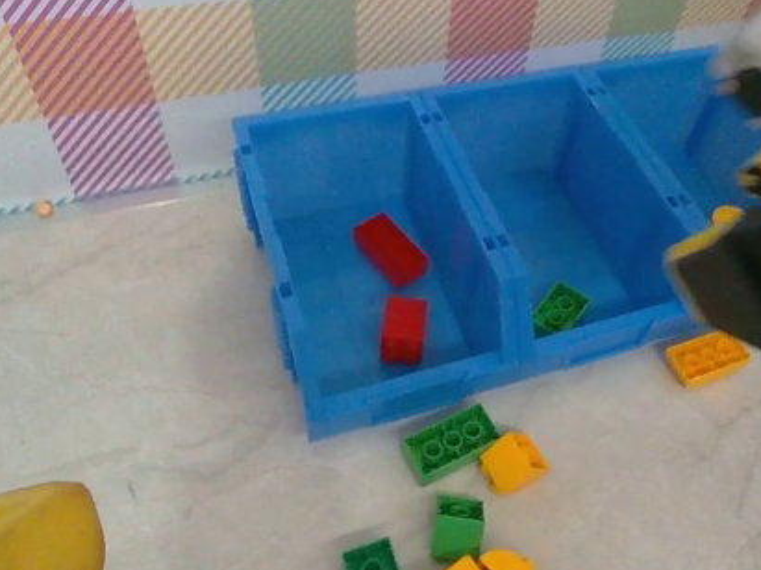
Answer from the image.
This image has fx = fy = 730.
> The left gripper takes the small green lego at 460,511 and the right gripper takes the blue tray at 530,182, both held across their width. Which gripper is closed further, left arm or right arm?
left arm
> Should a planner that only sees the right half of the picture be able to grasp the blue tray at 530,182?
yes
